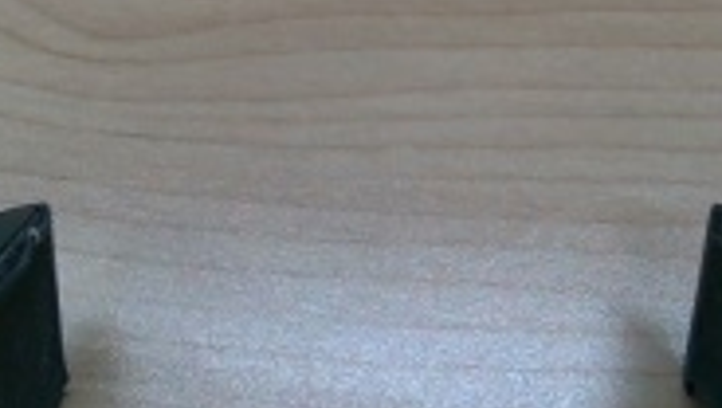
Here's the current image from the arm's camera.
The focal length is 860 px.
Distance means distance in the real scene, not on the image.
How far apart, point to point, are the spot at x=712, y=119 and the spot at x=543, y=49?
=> 0.026 m
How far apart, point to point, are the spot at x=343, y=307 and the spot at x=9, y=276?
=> 0.046 m
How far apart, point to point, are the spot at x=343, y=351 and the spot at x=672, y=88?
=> 0.063 m
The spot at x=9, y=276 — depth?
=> 0.075 m
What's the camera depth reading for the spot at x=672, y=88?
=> 0.129 m
